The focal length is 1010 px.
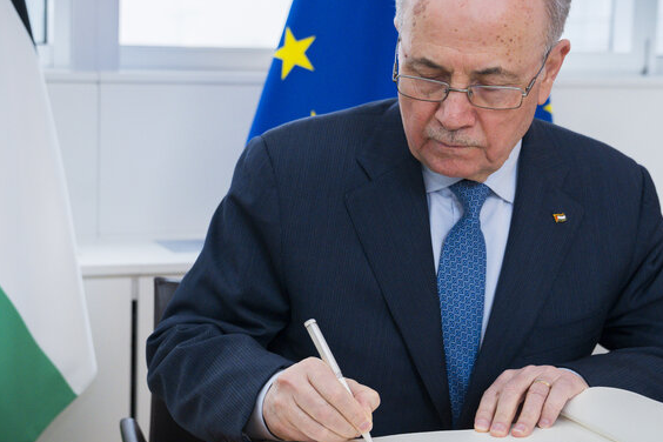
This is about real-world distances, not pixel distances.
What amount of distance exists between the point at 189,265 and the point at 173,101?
0.62 m

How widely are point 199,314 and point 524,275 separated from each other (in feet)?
1.70

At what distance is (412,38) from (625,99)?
238cm

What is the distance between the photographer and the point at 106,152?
9.95ft

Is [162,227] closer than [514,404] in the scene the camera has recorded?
No

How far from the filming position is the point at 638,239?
1.74m

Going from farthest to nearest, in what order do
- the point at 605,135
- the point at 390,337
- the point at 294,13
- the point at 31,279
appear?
the point at 605,135 > the point at 294,13 > the point at 31,279 > the point at 390,337

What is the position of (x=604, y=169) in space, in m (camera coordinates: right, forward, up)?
(0.48, 1.80, 0.09)

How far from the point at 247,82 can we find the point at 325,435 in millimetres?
2112

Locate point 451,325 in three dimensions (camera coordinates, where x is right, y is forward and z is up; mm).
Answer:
(188, 1585, -162)

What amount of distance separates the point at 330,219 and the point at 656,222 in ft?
1.90

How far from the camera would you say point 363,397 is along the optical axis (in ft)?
4.01

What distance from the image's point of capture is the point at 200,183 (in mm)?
3165

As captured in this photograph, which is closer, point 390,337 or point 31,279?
point 390,337

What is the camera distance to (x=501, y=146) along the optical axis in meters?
1.58

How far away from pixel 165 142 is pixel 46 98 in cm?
87

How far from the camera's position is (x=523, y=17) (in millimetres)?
1487

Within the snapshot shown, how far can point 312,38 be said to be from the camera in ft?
8.98

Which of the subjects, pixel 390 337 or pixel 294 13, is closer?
pixel 390 337

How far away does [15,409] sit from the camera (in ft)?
7.36

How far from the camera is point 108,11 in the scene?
311cm

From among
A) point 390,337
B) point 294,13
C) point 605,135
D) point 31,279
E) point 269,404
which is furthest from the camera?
point 605,135

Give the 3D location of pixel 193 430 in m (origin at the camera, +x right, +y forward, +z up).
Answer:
(-0.20, 1.43, -0.30)
